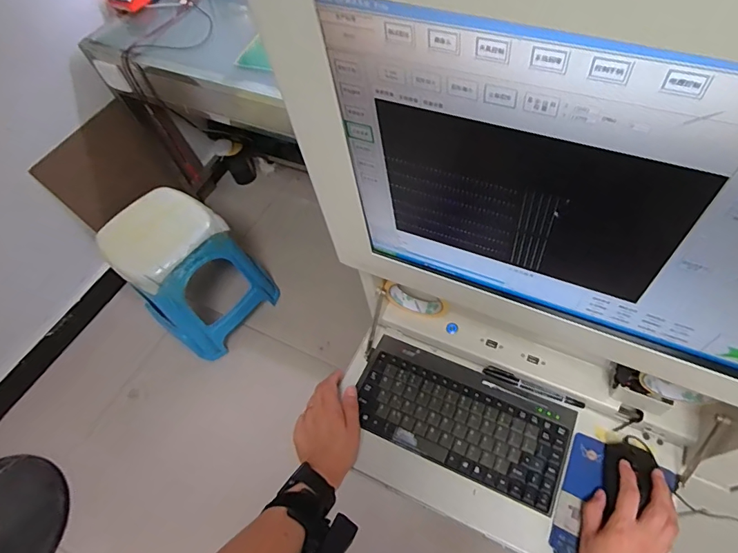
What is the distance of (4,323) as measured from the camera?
1.712 meters

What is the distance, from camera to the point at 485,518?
1.769 feet

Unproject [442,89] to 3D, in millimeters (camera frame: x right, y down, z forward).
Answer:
(45, -113, 267)

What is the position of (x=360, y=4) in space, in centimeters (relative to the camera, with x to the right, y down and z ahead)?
(-0.4, -15.0, 24.7)

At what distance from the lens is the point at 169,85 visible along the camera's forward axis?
1.650m

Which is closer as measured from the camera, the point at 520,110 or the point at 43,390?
the point at 520,110

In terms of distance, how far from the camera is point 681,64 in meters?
0.192

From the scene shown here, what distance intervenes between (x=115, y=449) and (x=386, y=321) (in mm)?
1339

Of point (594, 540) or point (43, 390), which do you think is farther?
point (43, 390)

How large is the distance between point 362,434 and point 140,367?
1.306 m

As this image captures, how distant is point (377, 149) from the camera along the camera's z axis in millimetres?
340

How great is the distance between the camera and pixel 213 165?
216.4 centimetres

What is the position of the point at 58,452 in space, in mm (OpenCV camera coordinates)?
(-995, 570, 1538)

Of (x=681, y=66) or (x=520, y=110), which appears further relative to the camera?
(x=520, y=110)

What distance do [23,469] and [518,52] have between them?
188.2 centimetres

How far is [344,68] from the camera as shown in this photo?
0.291 meters

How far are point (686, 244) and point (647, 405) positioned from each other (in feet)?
1.207

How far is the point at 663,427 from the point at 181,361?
5.148ft

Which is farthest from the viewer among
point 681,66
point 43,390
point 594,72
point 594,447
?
point 43,390

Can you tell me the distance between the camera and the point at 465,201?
35.3 centimetres

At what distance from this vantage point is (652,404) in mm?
542

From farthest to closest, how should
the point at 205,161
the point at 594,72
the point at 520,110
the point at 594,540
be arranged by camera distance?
the point at 205,161 > the point at 594,540 > the point at 520,110 > the point at 594,72

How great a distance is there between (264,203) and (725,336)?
2.033m
